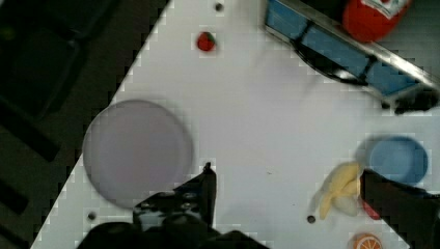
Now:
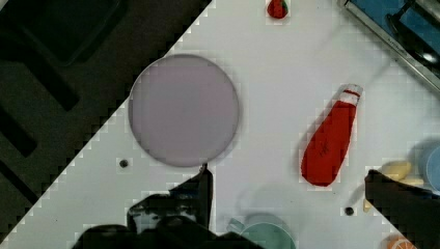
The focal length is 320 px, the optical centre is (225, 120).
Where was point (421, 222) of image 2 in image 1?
on the gripper
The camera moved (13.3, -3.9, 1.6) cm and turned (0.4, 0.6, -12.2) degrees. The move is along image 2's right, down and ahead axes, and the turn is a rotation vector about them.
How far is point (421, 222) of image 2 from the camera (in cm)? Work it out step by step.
Match in image 1: it moves with the camera, so can't triangulate
Depth ≈ 12.4 cm
